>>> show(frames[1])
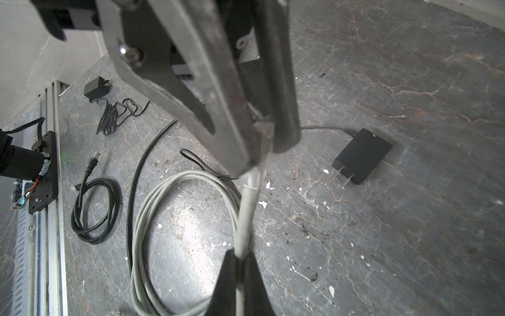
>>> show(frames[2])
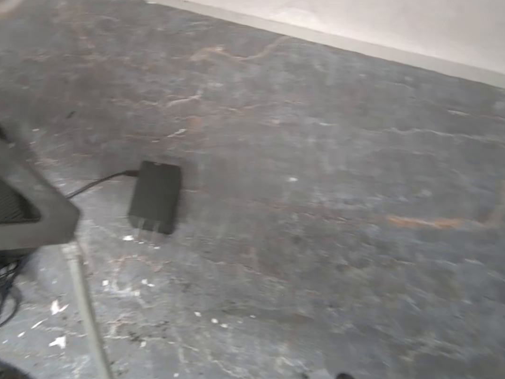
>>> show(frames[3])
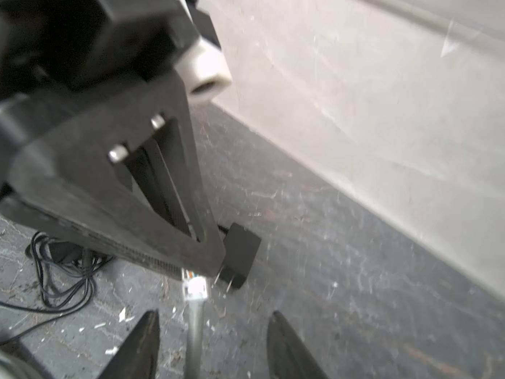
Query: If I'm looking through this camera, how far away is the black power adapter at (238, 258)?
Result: About 23.7 cm
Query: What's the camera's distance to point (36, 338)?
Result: About 15.9 cm
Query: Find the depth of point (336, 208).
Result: About 38.4 cm
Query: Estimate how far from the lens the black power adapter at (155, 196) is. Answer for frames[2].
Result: About 24.2 cm
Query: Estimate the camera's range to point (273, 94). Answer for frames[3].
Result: About 43.9 cm
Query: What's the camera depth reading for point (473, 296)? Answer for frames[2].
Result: About 27.7 cm
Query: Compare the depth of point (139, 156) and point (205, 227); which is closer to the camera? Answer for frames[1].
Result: Point (205, 227)
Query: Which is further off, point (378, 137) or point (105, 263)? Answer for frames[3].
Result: Point (378, 137)
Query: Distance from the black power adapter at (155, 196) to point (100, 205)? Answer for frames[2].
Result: About 5.8 cm
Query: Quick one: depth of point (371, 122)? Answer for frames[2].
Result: About 33.7 cm
